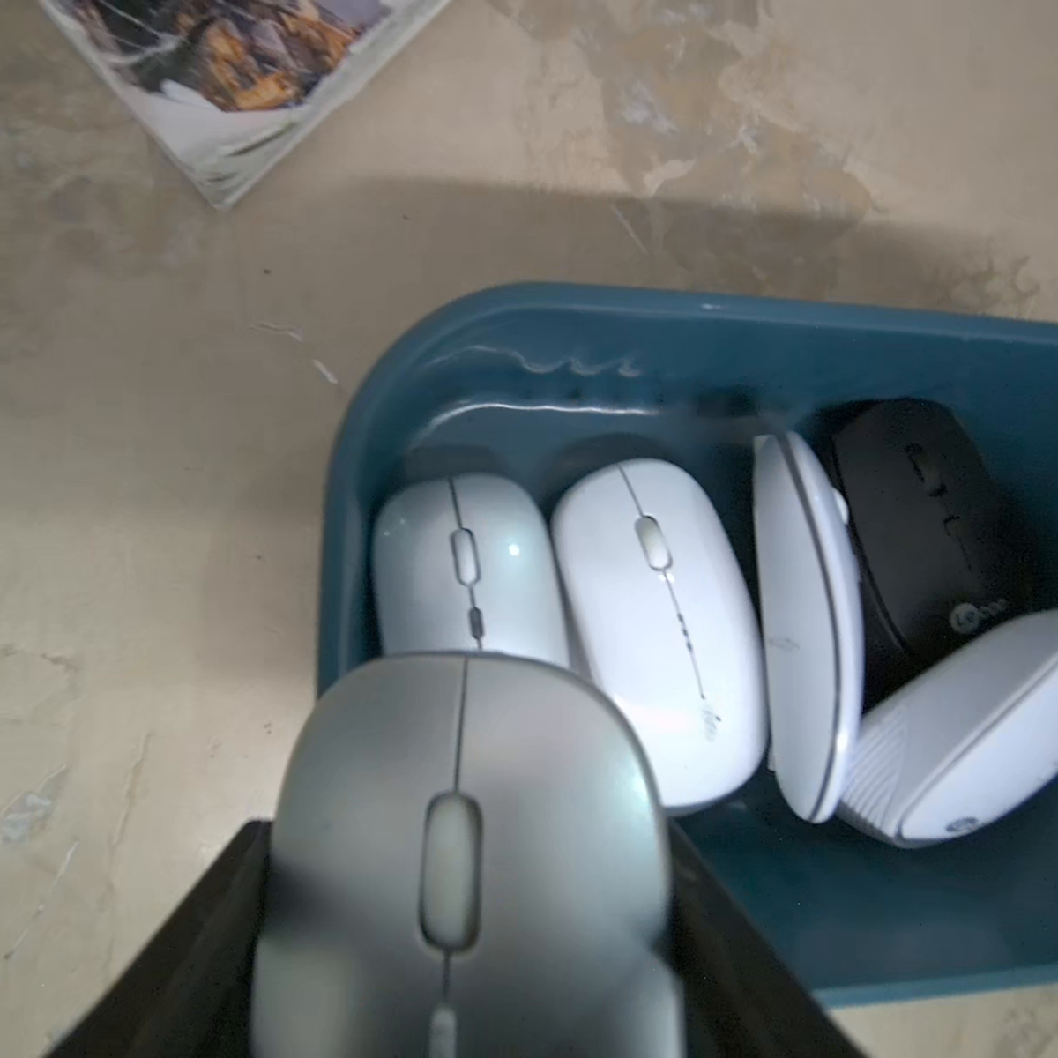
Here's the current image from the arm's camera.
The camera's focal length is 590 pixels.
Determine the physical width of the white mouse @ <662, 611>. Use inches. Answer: around 2.1 inches
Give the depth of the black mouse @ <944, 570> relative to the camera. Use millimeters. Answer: around 186 millimeters
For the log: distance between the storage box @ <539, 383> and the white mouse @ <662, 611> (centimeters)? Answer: around 7.2 centimeters
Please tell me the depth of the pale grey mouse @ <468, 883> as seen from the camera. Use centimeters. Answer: around 7.0 centimeters
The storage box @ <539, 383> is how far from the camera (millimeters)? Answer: around 175 millimeters
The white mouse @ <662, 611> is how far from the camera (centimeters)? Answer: around 17.3 centimeters
